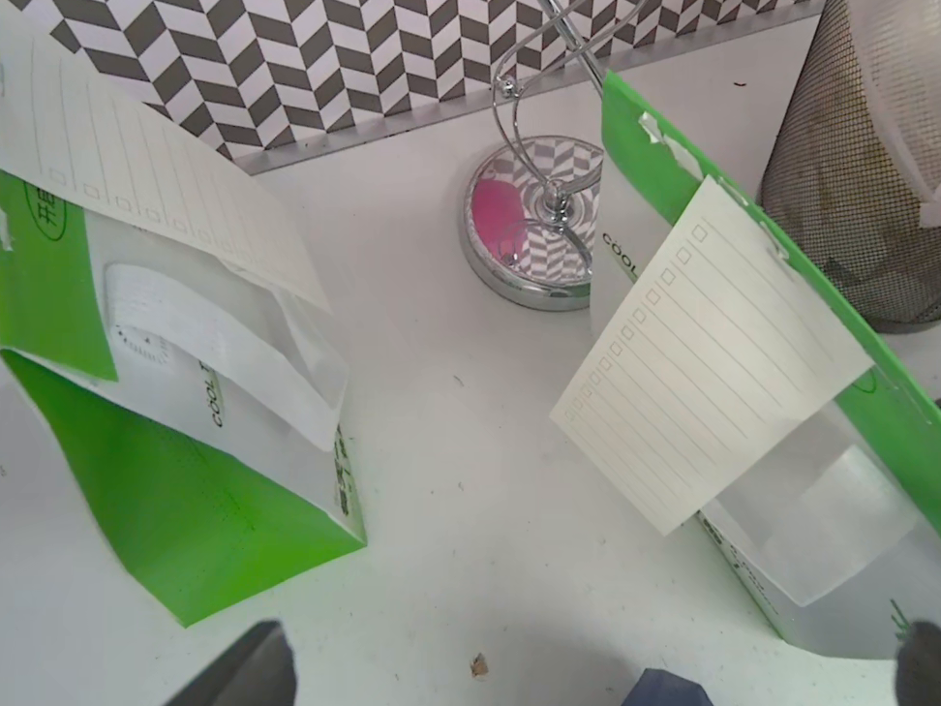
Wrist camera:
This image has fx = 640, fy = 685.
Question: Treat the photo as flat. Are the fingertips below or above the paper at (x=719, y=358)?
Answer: below

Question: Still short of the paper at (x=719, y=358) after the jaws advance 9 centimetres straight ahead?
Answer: yes

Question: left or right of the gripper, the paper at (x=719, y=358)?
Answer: right

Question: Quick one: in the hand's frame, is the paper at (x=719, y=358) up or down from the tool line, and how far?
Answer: 3.8 centimetres down

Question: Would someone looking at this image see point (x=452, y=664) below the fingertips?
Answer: yes

